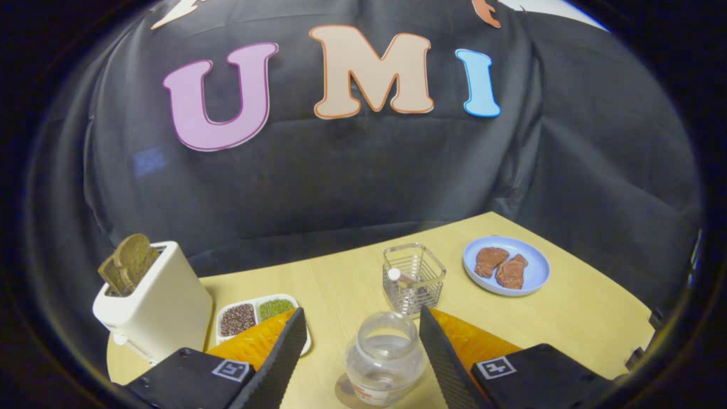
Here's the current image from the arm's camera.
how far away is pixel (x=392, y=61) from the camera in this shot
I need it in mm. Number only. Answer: 501
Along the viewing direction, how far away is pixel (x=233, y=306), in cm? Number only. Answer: 30.6
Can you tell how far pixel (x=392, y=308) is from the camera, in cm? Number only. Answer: 32.3
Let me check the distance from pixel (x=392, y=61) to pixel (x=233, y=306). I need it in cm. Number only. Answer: 72.0
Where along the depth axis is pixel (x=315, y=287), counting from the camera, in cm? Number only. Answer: 37.5
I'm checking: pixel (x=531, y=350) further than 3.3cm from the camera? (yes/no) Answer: yes
